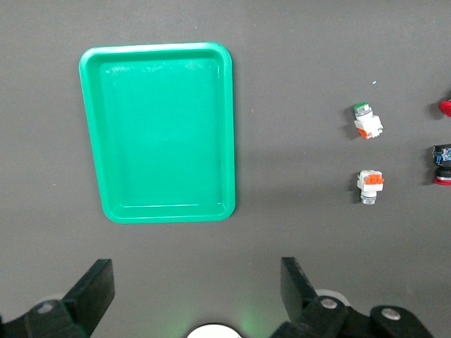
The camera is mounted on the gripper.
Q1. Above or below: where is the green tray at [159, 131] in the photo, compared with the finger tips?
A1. above

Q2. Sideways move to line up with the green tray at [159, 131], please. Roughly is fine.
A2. 0.10 m to the left

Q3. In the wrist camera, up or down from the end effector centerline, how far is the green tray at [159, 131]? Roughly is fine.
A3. 0.10 m up

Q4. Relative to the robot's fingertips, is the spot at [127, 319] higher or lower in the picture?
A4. lower

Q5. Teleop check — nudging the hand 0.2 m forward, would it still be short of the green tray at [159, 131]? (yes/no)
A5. yes

